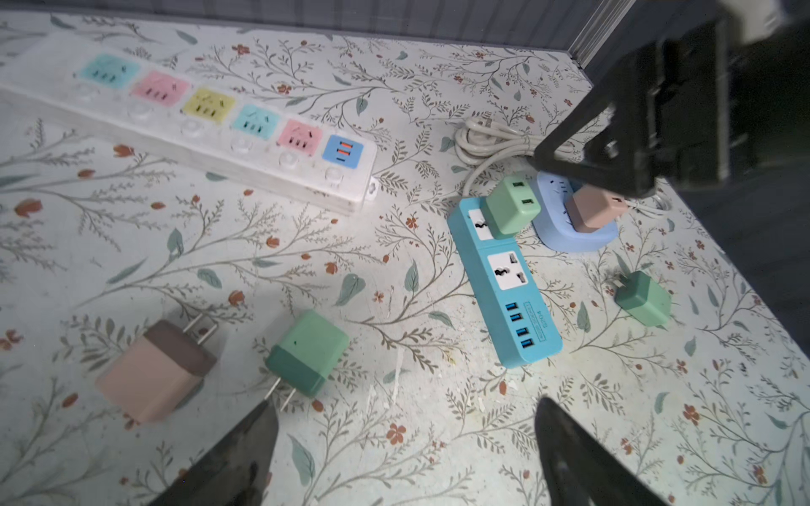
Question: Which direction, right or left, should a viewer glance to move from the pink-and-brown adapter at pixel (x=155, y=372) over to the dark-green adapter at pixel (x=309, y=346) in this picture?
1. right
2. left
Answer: 1

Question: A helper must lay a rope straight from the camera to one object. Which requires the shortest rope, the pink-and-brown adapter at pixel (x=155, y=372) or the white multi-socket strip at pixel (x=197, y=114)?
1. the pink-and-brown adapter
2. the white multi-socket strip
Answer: 1

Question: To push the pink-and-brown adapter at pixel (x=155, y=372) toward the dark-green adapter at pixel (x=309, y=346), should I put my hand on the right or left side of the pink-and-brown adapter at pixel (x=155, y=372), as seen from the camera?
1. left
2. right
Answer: 1

